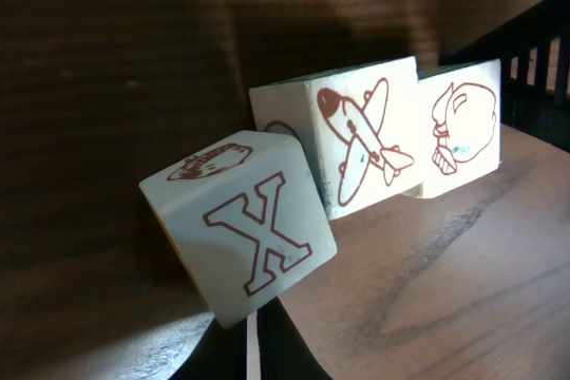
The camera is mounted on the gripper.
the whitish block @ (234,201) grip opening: 3 centimetres
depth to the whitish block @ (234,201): 7 centimetres
